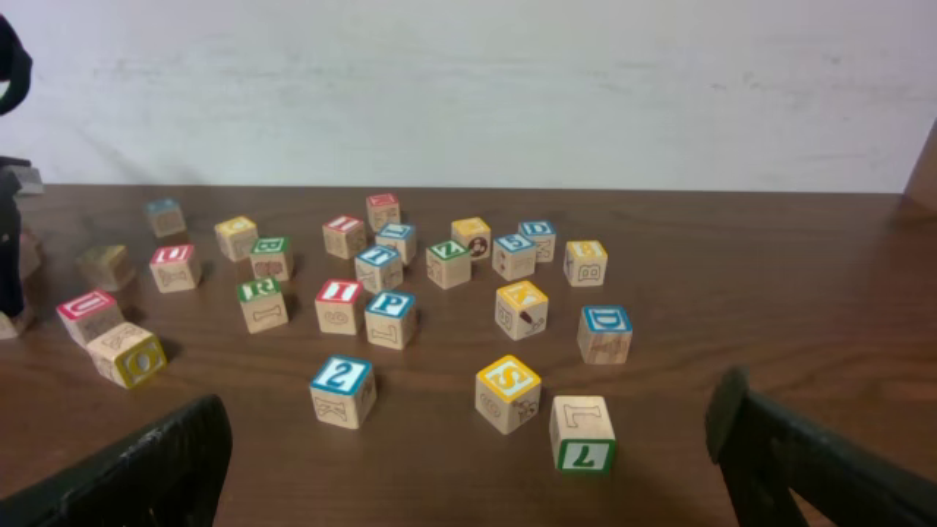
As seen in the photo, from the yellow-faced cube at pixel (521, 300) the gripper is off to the left.
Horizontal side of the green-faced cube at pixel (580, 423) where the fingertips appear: left
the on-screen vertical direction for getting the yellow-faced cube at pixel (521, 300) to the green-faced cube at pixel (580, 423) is down
